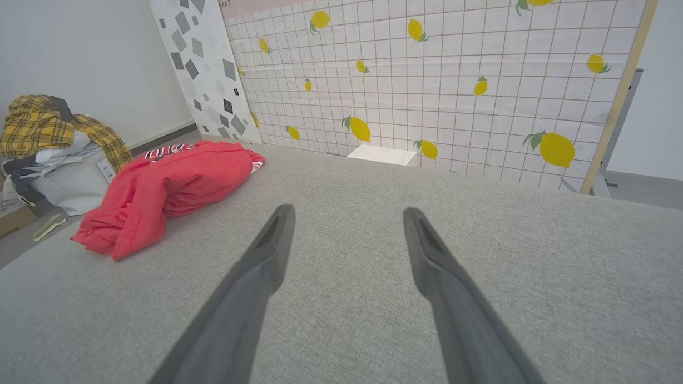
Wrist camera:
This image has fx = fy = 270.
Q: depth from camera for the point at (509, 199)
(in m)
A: 0.308 metres
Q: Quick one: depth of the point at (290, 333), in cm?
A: 20.3 centimetres
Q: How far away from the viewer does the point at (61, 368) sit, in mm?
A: 208 millimetres
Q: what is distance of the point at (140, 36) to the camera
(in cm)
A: 161.2 centimetres
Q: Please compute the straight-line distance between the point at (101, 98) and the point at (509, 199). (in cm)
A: 207.3 centimetres
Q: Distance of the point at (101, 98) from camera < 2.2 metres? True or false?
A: true
